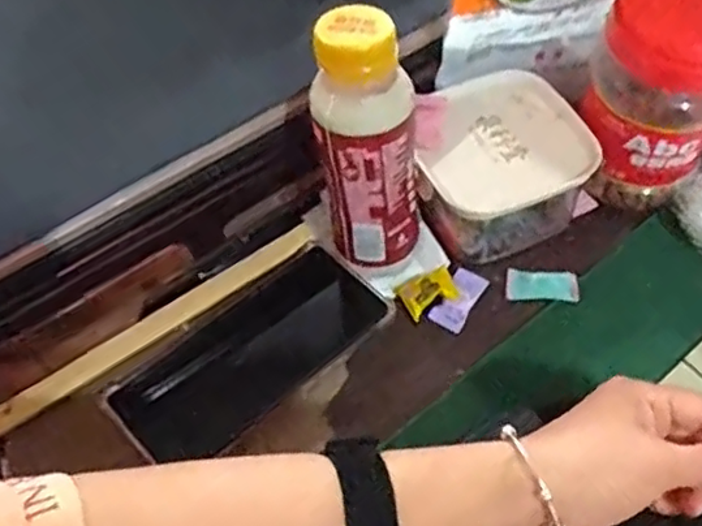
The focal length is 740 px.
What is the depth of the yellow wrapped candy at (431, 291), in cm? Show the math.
Opposite edges: (403, 306), (452, 276)
True size ≈ 3.7 cm
Size in the image = √((452 - 403)² + (306 - 276)²) = 57 px
Distance from the camera = focal length · true size / size in the image = 740 · 3.7 / 57 = 48.0 cm
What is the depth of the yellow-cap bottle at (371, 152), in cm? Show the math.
Opposite edges: (359, 3), (367, 267)
True size ≈ 15.0 cm
Size in the image = √((367 - 359)² + (267 - 3)²) = 264 px
Distance from the camera = focal length · true size / size in the image = 740 · 15.0 / 264 = 42.0 cm
